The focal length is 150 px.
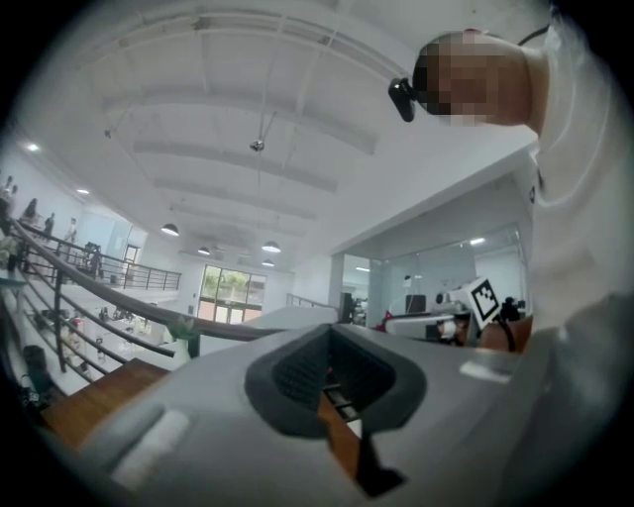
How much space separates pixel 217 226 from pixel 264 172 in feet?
13.551

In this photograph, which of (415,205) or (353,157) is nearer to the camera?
(415,205)

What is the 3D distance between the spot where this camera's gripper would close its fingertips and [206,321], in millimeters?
855

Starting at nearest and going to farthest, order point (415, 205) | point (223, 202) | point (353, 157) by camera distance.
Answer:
point (415, 205) < point (353, 157) < point (223, 202)

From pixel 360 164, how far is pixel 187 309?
8993 millimetres

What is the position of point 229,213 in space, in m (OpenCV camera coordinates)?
(-3.561, -1.484, 5.088)

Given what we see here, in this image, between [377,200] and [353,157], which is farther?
[353,157]

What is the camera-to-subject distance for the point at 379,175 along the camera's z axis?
6.822 feet

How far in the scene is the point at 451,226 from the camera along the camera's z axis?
2.525 m

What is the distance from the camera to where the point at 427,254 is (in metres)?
3.154

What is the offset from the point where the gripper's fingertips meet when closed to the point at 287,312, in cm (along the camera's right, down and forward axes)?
(-55.4, 89.4, 211.0)

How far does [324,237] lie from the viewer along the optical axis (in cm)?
392.5

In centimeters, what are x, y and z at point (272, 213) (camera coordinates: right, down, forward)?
(-171.2, -134.0, 492.8)

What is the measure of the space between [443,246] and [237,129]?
4.843 metres

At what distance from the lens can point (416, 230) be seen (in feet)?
11.092

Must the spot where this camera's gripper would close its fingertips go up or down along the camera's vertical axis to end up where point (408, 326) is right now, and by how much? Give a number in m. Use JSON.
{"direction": "down", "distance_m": 0.060}

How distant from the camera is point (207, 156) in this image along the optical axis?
2.556 meters

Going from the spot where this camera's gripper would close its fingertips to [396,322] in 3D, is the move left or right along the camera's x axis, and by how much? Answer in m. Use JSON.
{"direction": "right", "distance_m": 0.108}

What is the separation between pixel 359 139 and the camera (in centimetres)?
214.1

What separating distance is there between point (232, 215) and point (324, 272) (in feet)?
13.862

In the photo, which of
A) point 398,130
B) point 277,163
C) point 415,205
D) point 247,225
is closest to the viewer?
point 415,205

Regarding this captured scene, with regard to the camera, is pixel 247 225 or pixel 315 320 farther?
pixel 247 225

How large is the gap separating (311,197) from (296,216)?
0.939 meters

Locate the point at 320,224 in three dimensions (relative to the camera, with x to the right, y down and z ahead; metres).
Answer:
(-0.065, -0.846, 4.474)

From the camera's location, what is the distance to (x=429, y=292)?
9.473 ft

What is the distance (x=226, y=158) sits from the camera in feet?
8.920

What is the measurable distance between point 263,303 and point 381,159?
7331 mm
